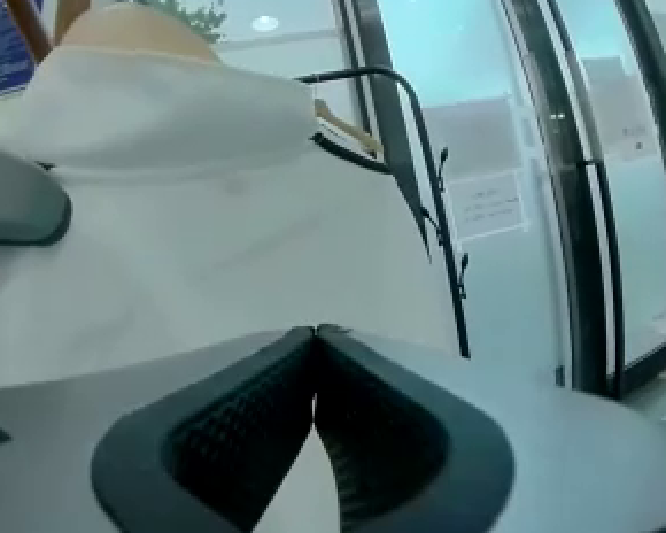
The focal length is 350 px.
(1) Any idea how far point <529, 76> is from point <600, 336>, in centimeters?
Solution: Around 119 centimeters.
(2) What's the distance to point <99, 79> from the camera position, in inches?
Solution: Around 5 inches.
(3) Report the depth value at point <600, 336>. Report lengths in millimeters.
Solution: Around 1412 millimeters.
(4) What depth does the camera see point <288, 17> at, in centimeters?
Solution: Around 110 centimeters.
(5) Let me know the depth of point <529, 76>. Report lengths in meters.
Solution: Around 1.19 meters.
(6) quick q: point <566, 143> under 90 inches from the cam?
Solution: Yes.
